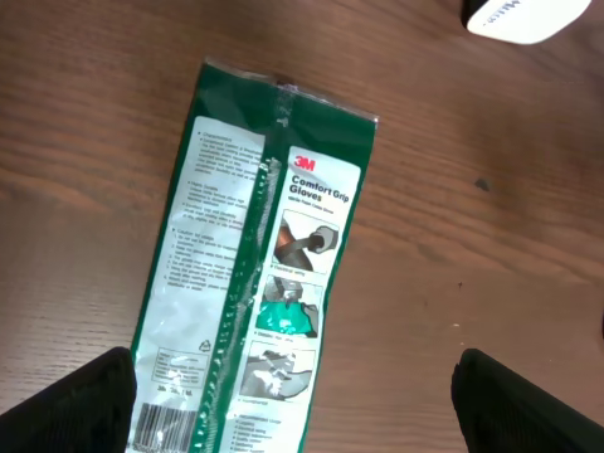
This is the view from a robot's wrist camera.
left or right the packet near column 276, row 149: left
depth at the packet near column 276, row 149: 0.293 meters
